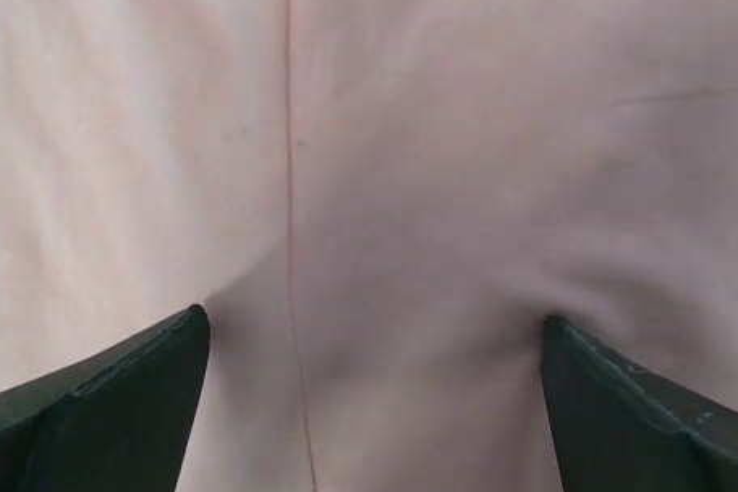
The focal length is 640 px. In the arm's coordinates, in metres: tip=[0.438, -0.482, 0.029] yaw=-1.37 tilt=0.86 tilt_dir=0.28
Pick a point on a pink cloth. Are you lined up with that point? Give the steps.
Pink cloth: pixel (395, 112)
Where the gripper would land, going straight down: (378, 324)
Gap right in the picture ~ 0.004 m
Gap up in the picture ~ 0.052 m
Picture right, in the arm's axes = (cos(yaw), sin(yaw)) = (cos(-1.37), sin(-1.37)) = (0.199, -0.980)
Picture up, in the arm's axes = (-sin(yaw), cos(yaw)) = (0.980, 0.199)
Move = gap right * picture right + gap up * picture up = 0.004 * (0.199, -0.980) + 0.052 * (0.980, 0.199) = (0.052, 0.006) m
Goal = tip + move = (0.438, -0.482) + (0.052, 0.006) = (0.490, -0.476) m
Distance to move = sqrt(0.052**2 + 0.006**2) = 0.052 m
Lined up (within 0.02 m)? 0.052 >= 0.02, so no
